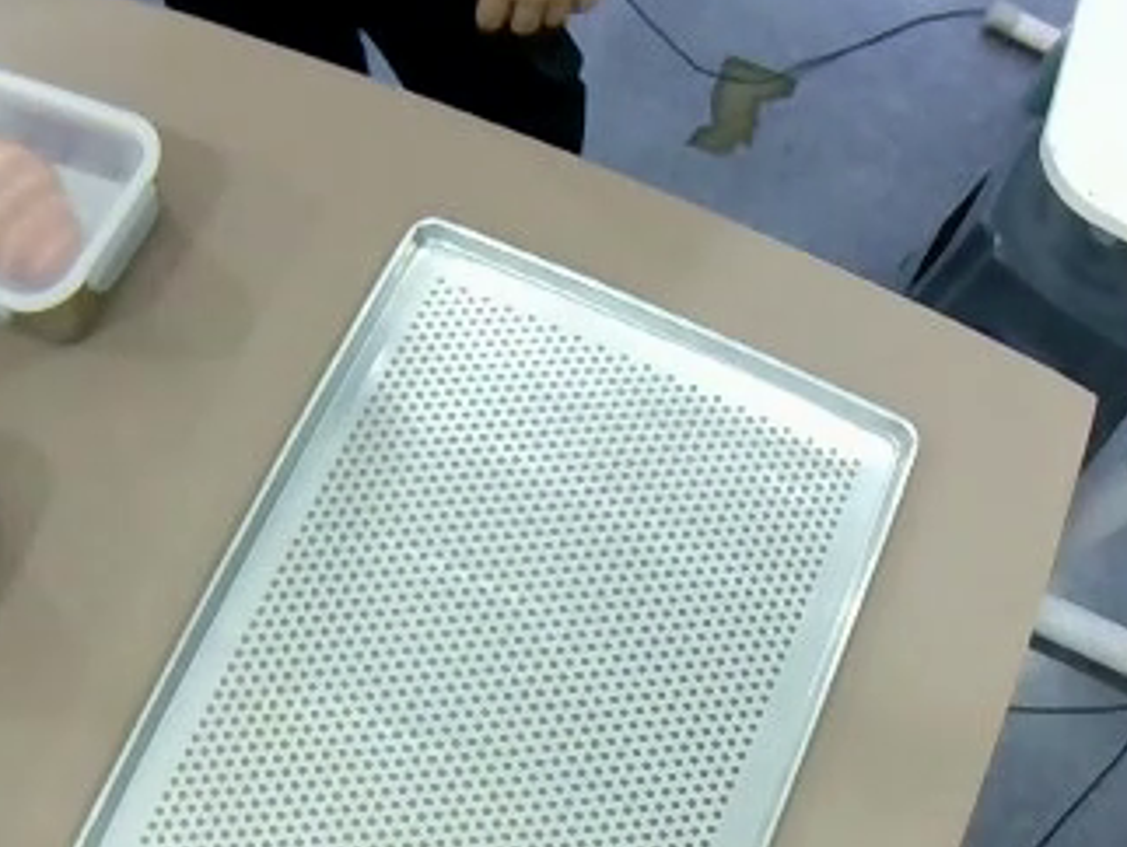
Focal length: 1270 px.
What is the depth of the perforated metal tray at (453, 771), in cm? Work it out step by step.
Physical size ~ 30.8 cm
Edges: (233, 546), (786, 792)
Apparent size = sqrt((786 - 233)**2 + (792 - 546)**2) = 605 px
Distance from the camera = focal length * physical size / apparent size = 1270 * 30.8 / 605 = 64.7 cm
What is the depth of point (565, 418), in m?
0.67
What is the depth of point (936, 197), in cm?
179.2
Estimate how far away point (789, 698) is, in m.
0.64
